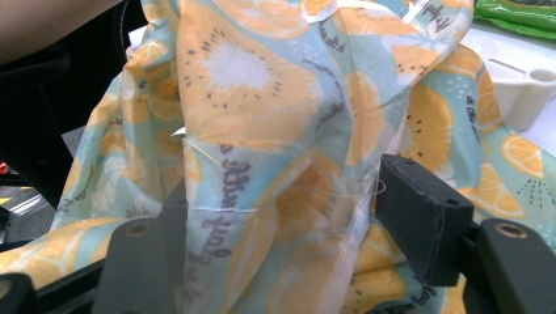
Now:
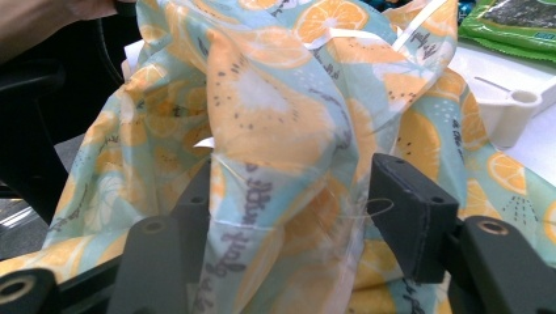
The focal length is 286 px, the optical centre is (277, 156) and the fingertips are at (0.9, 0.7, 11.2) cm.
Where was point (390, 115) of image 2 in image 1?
[398, 89]
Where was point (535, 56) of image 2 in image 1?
[554, 37]
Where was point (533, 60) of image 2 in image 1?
[551, 41]
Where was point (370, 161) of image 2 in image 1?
[377, 138]
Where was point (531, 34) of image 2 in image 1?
[551, 13]
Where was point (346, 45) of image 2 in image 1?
[354, 16]
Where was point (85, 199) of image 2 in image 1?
[92, 181]
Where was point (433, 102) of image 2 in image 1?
[446, 78]
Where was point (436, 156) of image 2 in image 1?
[447, 133]
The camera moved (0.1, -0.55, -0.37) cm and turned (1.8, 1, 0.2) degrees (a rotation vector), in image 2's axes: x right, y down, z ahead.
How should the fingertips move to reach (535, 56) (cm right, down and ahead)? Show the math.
Same point in image 1: (554, 37)
Lens distortion: small
Without the rotation = (554, 37) rotated by (-1.8, -1, -0.2) degrees = (541, 48)
Shift in y = 48 − 56 = -8 px, too small to triangulate
Depth ≈ 23.7 cm
Right of the camera ≈ 21.6 cm
Down from the camera ≈ -8.3 cm
Offset = (right, down, depth) − fingertips = (21.6, -8.3, 23.7) − (0.9, 0.7, 11.2) = (20.7, -9.0, 12.5) cm
Between the fingers? no
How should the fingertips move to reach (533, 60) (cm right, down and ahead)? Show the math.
Same point in image 1: (551, 41)
Lens distortion: small
Without the rotation = (551, 41) rotated by (-1.8, -1, -0.2) degrees = (538, 52)
Shift in y = 52 − 60 = -8 px, too small to triangulate
Depth ≈ 24.4 cm
Right of the camera ≈ 22.0 cm
Down from the camera ≈ -8.3 cm
Offset = (right, down, depth) − fingertips = (22.0, -8.3, 24.4) − (0.9, 0.7, 11.2) = (21.1, -9.0, 13.2) cm
Between the fingers? no
